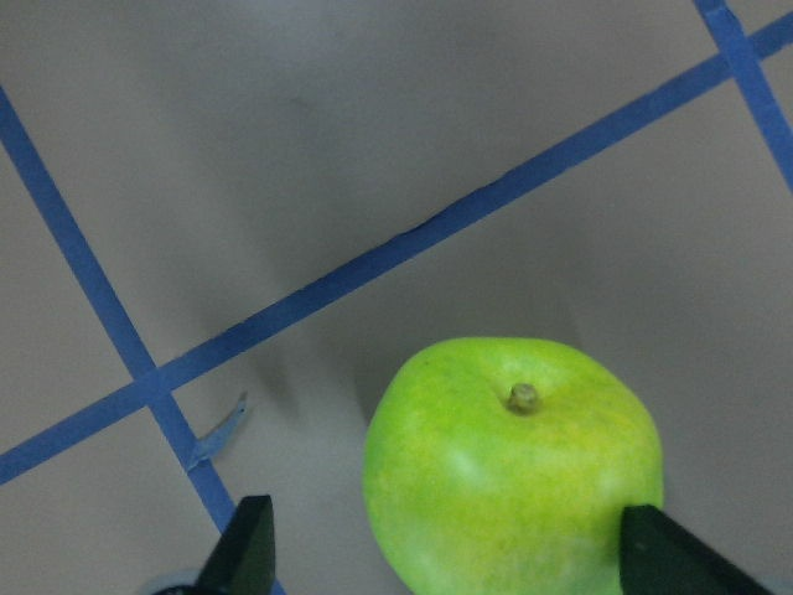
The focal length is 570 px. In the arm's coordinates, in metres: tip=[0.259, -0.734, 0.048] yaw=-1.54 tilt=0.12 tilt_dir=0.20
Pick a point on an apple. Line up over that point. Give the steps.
Apple: pixel (516, 464)
Where the gripper would land: (444, 505)
Error right in the picture ≈ 0.018 m
Error up in the picture ≈ 0.016 m
Picture right, in the arm's axes = (cos(yaw), sin(yaw)) = (cos(-1.54), sin(-1.54)) = (0.031, -1.000)
Picture up, in the arm's axes = (-sin(yaw), cos(yaw)) = (1.000, 0.031)
Move = error right * picture right + error up * picture up = 0.018 * (0.031, -1.000) + 0.016 * (1.000, 0.031) = (0.017, -0.018) m
Target = tip + move = (0.259, -0.734) + (0.017, -0.018) = (0.276, -0.752) m
Distance to move = sqrt(0.017^2 + (-0.018)^2) = 0.025 m
Lined up before the move (within 0.02 m)? 0.025 >= 0.02, so no
